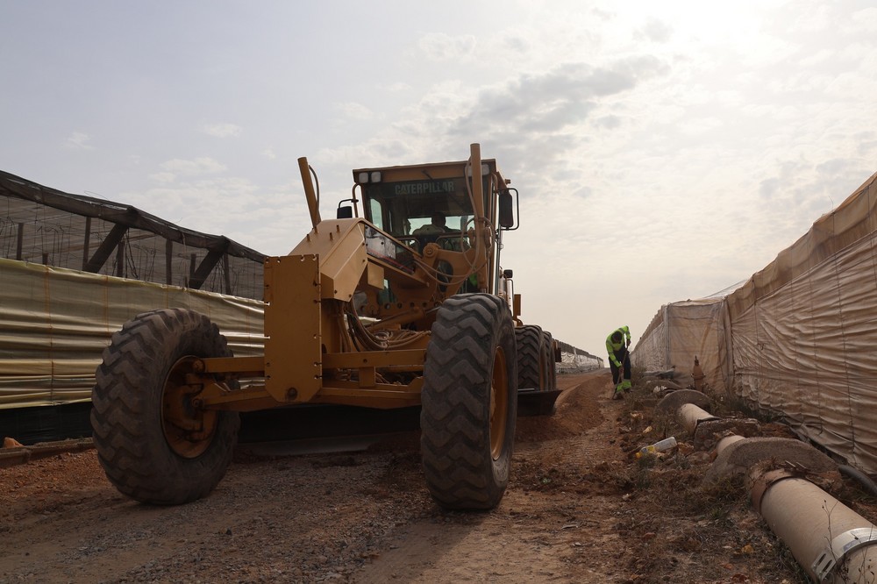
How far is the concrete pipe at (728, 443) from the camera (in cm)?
557.8
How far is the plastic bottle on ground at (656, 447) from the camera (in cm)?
671.5
